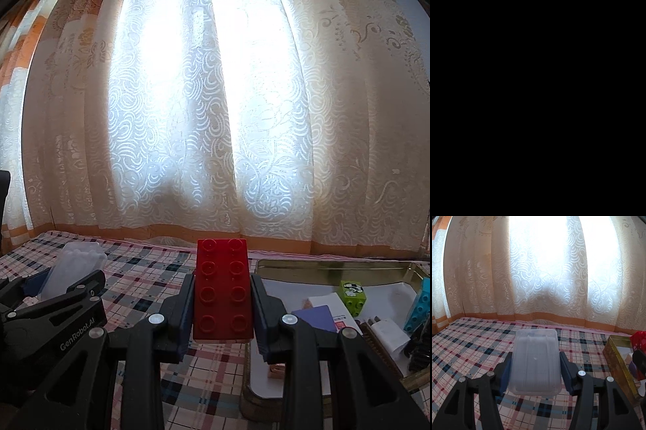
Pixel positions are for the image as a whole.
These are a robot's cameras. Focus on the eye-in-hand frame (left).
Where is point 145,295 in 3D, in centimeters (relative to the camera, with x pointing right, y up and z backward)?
(-10.2, -11.5, -26.4)

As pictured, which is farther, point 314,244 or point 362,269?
point 314,244

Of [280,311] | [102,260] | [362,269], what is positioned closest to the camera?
[280,311]

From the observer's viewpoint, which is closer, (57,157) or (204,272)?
(204,272)

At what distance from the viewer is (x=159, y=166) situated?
1.394 ft

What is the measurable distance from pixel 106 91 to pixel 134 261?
369mm

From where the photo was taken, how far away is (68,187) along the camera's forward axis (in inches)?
17.77

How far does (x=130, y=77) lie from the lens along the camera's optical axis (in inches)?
13.08

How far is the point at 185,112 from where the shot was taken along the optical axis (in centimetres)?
34.7

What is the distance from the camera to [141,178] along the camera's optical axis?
41.5cm

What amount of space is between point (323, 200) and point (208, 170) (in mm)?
220

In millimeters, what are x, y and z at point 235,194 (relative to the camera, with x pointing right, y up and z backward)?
(38, 39, -374)

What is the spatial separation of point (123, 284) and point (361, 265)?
374mm

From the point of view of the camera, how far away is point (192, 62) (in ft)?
0.971

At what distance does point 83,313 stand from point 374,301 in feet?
1.091

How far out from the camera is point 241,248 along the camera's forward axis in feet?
0.392

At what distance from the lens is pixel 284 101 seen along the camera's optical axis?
289 mm
